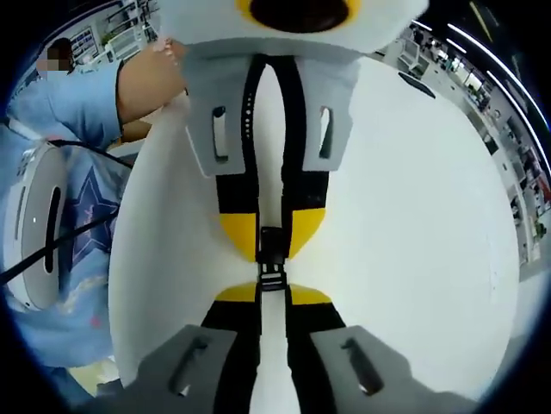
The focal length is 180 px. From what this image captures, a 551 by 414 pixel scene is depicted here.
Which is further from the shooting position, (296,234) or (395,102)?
(395,102)

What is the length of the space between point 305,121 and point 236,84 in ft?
0.122

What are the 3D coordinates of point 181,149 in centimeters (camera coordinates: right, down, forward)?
(-10.2, -6.1, 17.1)

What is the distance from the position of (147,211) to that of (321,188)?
153 millimetres

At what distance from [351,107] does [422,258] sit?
223 millimetres

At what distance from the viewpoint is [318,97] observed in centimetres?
7.3

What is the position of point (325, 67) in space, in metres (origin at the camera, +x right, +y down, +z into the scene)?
(0.023, -0.063, 0.062)

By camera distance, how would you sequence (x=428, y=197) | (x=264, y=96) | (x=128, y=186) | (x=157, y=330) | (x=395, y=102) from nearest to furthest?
1. (x=157, y=330)
2. (x=128, y=186)
3. (x=428, y=197)
4. (x=264, y=96)
5. (x=395, y=102)

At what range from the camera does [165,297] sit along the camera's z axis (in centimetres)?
11.4

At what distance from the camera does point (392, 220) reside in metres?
0.155

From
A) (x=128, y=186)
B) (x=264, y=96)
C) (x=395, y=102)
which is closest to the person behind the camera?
(x=128, y=186)

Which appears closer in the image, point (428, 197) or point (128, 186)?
point (128, 186)

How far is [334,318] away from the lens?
6.7 cm

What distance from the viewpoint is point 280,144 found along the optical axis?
0.181 m

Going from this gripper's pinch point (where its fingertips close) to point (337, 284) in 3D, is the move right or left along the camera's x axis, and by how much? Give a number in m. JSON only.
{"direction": "right", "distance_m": 0.038}

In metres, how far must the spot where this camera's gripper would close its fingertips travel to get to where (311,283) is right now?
0.017

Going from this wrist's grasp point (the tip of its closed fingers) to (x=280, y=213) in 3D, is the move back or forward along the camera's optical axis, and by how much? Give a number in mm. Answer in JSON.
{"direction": "forward", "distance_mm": 23}

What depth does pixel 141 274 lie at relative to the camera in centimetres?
11.8

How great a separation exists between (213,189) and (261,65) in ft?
0.367

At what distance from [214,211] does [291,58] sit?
0.125 meters

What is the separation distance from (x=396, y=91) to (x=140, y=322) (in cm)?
57.2

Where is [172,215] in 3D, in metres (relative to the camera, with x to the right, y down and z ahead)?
(-0.091, 0.008, 0.142)

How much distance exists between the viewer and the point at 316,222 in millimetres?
111

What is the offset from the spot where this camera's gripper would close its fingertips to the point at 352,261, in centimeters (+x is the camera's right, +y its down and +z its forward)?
(5.4, -0.9, 1.0)

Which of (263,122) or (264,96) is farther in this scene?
(264,96)

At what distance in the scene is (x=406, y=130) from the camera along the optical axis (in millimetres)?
222

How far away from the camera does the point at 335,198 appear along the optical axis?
0.160 meters
